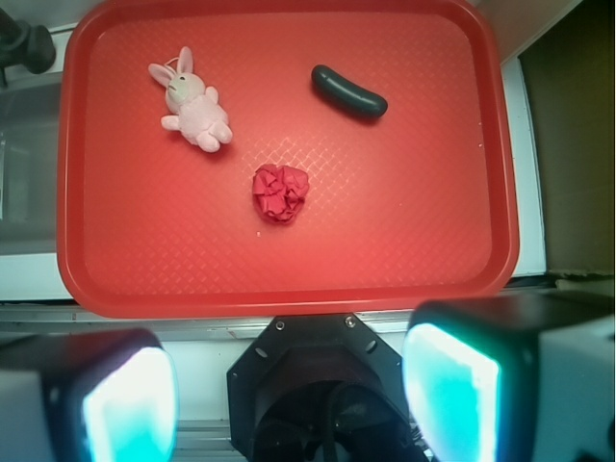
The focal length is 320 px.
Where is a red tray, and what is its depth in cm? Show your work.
Position in the image: (289, 289)
Edge pixels: (60, 159), (511, 159)
Apparent size = 511 - 60 = 451 px
Real size: about 40.5 cm
Depth = focal length * real size / apparent size = 320 * 40.5 / 451 = 28.7 cm
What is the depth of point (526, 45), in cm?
25.4
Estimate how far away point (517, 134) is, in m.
0.294
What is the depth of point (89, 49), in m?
0.283
